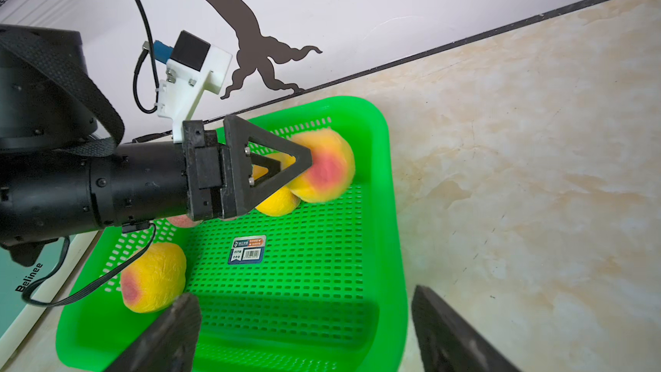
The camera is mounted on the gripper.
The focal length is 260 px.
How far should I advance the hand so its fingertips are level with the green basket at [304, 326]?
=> About 0.108 m along the axis.
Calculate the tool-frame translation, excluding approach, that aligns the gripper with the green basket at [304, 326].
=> It's 0.002 m left and 0.182 m down in the gripper's frame.
